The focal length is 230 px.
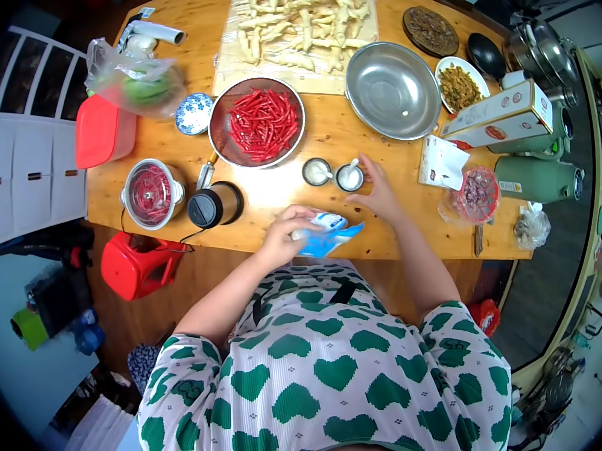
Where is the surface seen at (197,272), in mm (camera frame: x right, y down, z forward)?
(-691, 318, 1422)

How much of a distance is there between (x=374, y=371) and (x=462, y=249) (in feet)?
1.94

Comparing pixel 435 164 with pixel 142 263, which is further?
pixel 142 263

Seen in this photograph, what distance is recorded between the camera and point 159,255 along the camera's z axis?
3.665ft

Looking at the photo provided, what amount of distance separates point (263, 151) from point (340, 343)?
0.45m

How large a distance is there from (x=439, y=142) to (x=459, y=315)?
42.0 centimetres

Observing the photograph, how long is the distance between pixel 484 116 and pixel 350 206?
1.307 ft

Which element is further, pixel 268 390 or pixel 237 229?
pixel 237 229

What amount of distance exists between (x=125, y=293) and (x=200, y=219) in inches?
40.06

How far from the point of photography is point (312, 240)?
1.409 feet

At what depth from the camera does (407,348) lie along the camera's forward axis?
244mm

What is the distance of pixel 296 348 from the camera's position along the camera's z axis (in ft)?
0.80

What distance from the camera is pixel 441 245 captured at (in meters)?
0.60

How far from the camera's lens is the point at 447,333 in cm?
26.4

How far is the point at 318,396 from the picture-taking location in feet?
0.63

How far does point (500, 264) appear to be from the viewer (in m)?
1.43

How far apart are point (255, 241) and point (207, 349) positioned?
1.071ft

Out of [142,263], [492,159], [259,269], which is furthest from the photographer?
[142,263]

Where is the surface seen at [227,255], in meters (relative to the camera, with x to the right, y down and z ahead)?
(-0.451, 0.183, 1.374)

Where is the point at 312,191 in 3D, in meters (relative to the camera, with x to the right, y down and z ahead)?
(0.030, -0.085, 0.581)

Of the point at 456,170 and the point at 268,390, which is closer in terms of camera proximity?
the point at 268,390

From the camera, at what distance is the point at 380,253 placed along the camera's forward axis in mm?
603

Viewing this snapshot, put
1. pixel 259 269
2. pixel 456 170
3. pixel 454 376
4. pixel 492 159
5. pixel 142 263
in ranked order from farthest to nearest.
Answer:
pixel 142 263 > pixel 492 159 > pixel 456 170 > pixel 259 269 > pixel 454 376
